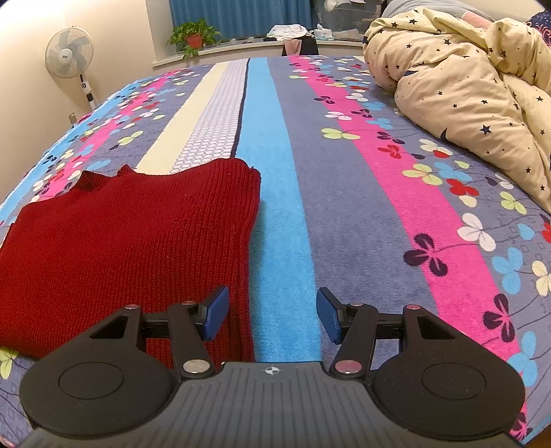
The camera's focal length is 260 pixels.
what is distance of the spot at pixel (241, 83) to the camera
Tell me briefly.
Roughly 0.849m.
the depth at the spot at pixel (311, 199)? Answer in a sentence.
The depth is 0.344m.
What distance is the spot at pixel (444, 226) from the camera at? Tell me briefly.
Depth: 0.297m.
